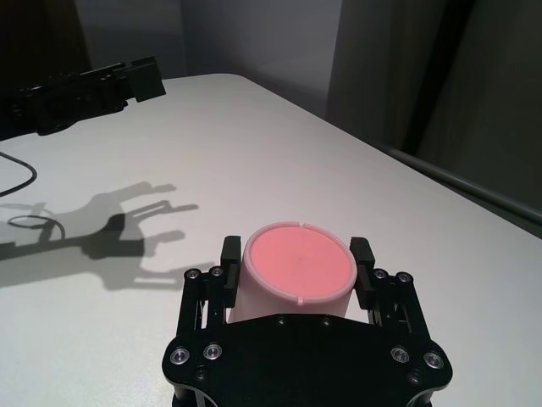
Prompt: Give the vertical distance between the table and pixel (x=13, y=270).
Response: 0 centimetres

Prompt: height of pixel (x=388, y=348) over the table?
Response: 11 centimetres

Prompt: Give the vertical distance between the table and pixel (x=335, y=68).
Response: 6 centimetres

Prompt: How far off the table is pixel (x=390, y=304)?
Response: 9 centimetres

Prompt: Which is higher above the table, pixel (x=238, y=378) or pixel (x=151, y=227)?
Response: pixel (x=238, y=378)

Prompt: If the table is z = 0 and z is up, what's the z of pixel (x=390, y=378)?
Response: 11 centimetres

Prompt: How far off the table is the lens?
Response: 20 centimetres

